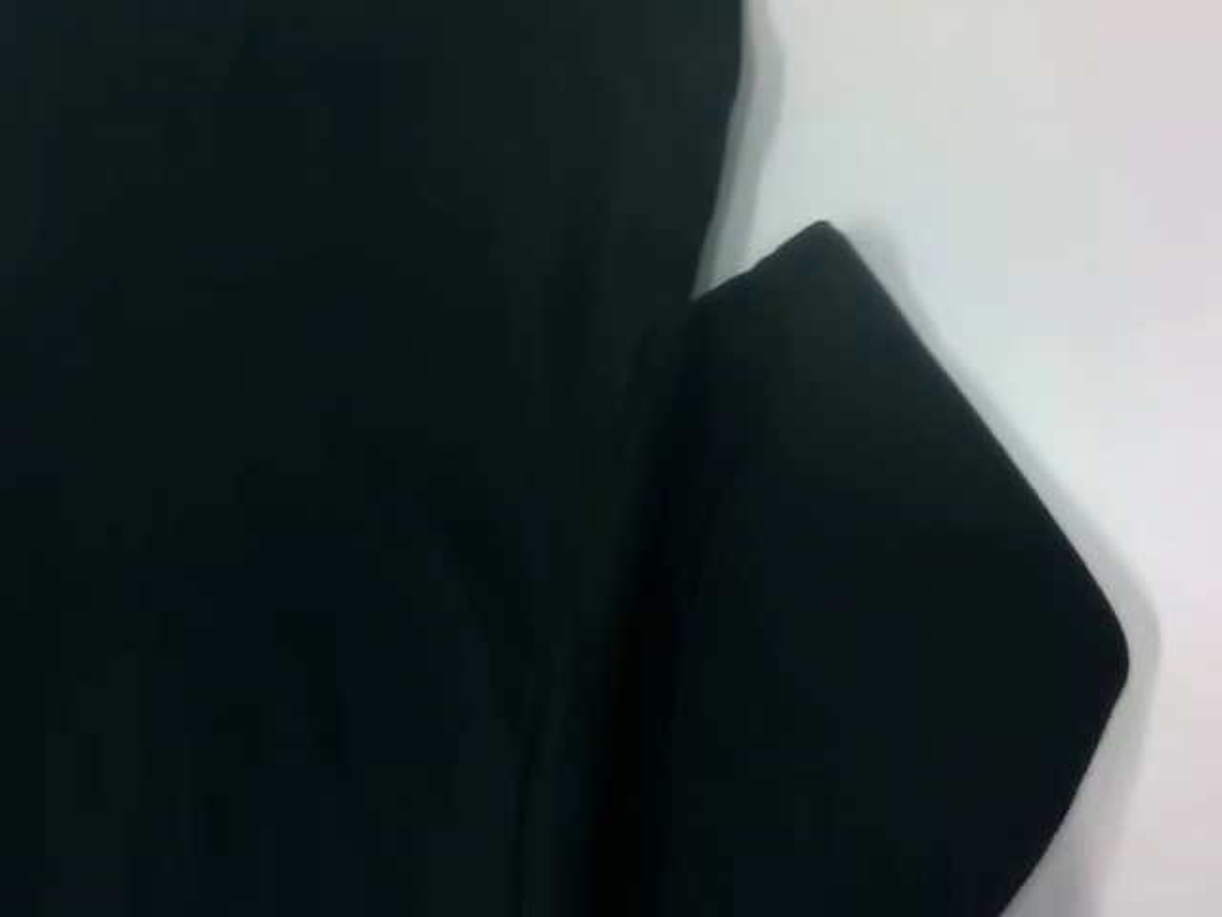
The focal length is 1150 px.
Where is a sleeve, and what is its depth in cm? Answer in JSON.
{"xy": [898, 612], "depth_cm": 21.3}
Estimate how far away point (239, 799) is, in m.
0.247
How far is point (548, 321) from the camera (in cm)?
26.8
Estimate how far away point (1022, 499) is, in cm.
21.3
